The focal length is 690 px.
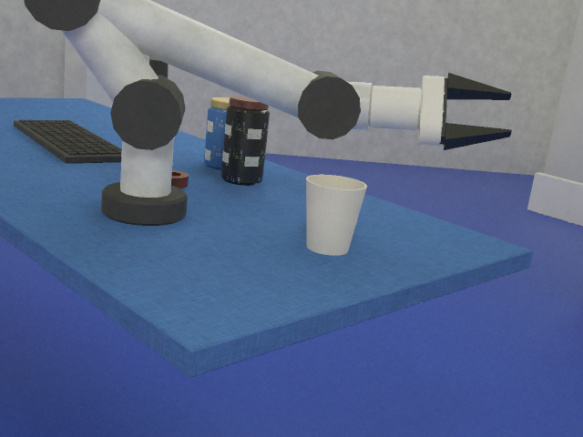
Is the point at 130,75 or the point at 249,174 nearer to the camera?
the point at 130,75

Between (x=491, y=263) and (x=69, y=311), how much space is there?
1450 millimetres

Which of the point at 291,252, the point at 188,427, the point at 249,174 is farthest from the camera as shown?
the point at 188,427

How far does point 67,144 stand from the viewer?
52.90 inches

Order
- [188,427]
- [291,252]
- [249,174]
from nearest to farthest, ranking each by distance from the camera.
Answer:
1. [291,252]
2. [249,174]
3. [188,427]

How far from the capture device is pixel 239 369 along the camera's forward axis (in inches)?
72.85

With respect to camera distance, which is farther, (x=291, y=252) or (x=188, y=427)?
(x=188, y=427)

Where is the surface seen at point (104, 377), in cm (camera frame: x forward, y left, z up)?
(173.4, 46.8, -39.8)

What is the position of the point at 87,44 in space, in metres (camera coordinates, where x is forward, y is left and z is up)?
(0.915, 0.269, 0.230)

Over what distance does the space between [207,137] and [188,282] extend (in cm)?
61.5

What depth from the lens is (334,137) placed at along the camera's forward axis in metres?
1.038

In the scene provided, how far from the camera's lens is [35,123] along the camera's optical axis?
1.512m

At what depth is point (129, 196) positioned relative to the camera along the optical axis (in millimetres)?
976

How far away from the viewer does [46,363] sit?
176.5 cm

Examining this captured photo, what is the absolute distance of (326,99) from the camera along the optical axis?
1020mm

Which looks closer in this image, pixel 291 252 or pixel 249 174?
pixel 291 252

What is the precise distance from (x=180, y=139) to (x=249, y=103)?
1.444ft

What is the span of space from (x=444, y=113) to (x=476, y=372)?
1169mm

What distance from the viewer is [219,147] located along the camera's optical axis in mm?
1339

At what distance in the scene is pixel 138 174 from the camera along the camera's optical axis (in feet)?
3.180

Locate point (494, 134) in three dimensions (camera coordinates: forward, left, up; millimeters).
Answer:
(1009, -296, 123)

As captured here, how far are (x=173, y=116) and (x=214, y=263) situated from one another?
0.718 ft

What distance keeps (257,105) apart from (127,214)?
364mm
